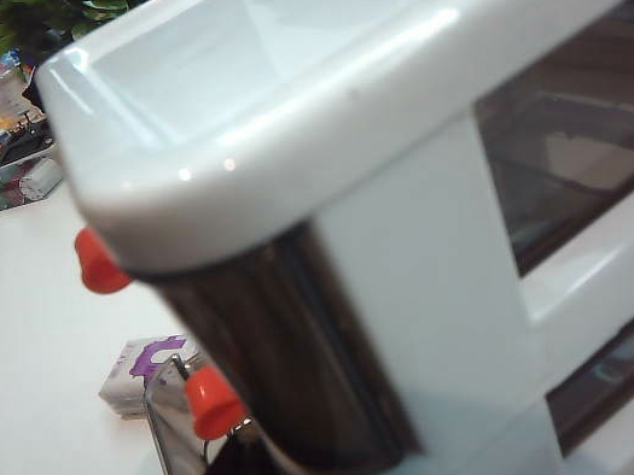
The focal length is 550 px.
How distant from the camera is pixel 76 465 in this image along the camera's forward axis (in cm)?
38.1

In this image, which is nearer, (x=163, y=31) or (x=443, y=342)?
(x=443, y=342)

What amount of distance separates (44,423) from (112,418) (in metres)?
0.07

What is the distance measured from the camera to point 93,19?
30.30 inches

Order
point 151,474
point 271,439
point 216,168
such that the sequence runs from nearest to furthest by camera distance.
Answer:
point 216,168, point 271,439, point 151,474

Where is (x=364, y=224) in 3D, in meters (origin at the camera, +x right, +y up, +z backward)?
(0.005, 0.001, -0.061)

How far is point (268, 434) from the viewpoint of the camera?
77mm

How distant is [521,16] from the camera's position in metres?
0.06

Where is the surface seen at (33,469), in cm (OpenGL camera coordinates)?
(-20.8, -17.0, -39.5)

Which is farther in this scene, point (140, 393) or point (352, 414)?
point (140, 393)

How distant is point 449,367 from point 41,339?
1.811 ft

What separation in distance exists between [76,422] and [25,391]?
0.307 ft

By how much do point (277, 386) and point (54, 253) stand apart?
0.70 m

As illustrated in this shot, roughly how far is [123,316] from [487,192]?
49.4cm

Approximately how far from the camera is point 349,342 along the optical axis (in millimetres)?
66

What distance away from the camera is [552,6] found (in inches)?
2.54

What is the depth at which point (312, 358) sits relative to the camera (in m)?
0.07

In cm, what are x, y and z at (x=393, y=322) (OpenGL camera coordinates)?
(0.9, -1.0, -6.7)

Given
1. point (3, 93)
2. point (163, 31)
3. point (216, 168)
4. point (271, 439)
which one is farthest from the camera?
point (3, 93)

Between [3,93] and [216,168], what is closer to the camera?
[216,168]

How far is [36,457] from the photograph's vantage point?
40.3 cm

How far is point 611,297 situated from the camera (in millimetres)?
82

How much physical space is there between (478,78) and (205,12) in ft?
0.23
